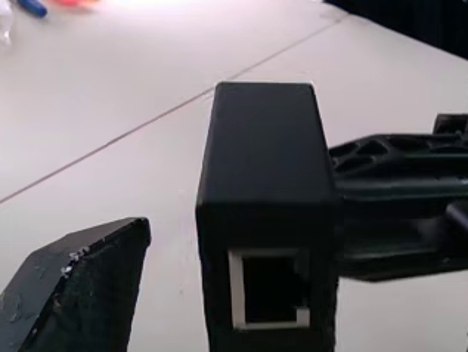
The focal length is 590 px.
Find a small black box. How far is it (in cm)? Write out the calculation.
Location: (269, 203)
Opposite edges: (202, 280), (337, 280)
Size in pixels = 337 - 202 = 135 px
Actual size ≈ 2.2 cm
Depth = focal length × actual size / size in pixels = 590 × 2.2 / 135 = 9.6 cm
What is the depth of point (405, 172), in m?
0.134
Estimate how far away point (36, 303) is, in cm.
6.7
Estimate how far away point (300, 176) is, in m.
0.100
